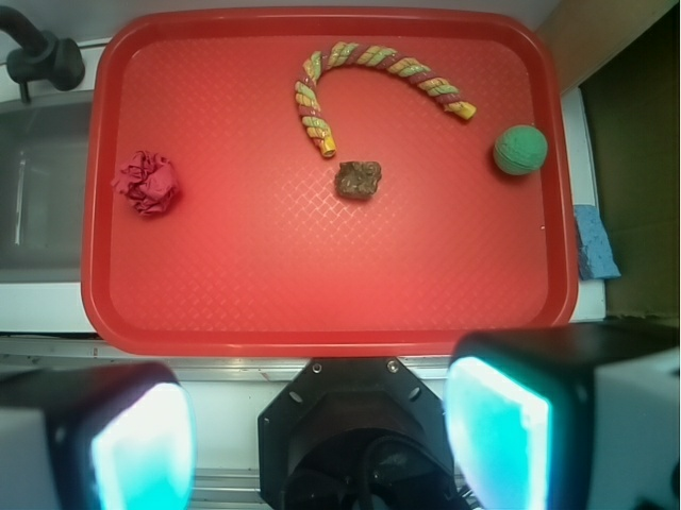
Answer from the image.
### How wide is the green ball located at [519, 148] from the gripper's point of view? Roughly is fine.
Width-wise, the green ball located at [519, 148] comes in at 4 centimeters.

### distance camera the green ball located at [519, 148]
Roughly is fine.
Looking through the camera, the green ball located at [519, 148] is about 28 centimeters away.

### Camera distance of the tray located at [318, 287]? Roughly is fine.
Along the camera's viewing axis, the tray located at [318, 287] is 30 centimeters out.

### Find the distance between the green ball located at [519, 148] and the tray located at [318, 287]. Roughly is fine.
Taking depth into account, the green ball located at [519, 148] and the tray located at [318, 287] are 20 centimeters apart.

